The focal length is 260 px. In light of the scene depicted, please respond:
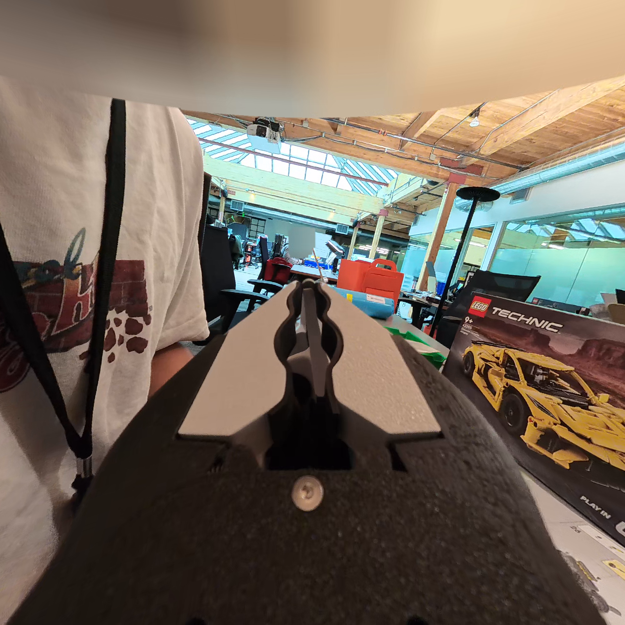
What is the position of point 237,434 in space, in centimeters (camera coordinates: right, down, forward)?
(-1.8, 3.0, 6.4)

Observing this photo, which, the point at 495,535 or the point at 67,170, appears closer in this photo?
the point at 495,535

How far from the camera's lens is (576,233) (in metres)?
4.13

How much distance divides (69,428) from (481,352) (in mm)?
616

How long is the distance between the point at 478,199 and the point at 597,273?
2.43 metres

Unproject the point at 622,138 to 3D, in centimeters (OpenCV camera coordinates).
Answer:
(328.0, -184.2, 277.1)

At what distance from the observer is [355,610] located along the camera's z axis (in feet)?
0.12

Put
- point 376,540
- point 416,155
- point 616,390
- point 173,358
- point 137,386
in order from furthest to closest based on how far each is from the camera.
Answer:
point 416,155 > point 616,390 > point 173,358 > point 137,386 > point 376,540

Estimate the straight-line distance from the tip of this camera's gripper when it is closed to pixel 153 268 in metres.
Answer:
0.17

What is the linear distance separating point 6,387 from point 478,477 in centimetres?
22.0

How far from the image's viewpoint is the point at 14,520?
0.15 metres

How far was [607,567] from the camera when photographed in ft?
0.89

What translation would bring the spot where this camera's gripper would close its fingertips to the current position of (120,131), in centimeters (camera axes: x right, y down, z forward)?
(-12.9, -10.7, 2.5)

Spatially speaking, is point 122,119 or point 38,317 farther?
point 122,119

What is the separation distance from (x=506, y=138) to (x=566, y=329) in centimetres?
502.0

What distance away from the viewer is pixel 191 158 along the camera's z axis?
0.29 m

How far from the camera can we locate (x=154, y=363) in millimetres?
307

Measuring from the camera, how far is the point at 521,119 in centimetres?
364.7

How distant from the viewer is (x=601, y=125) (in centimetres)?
351.3

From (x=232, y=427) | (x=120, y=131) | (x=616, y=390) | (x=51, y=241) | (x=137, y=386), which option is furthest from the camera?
(x=616, y=390)

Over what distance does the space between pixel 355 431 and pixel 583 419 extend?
498mm

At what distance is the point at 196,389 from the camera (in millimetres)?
75

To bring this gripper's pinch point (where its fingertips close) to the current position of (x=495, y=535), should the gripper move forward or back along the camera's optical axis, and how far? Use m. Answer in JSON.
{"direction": "back", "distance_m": 0.108}

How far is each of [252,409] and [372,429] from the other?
3.1 centimetres

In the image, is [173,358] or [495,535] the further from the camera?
[173,358]

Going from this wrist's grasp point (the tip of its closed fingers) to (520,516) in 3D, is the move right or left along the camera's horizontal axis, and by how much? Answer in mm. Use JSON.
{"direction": "right", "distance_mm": 40}

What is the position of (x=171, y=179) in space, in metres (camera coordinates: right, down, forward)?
(-0.138, -0.129, 0.256)
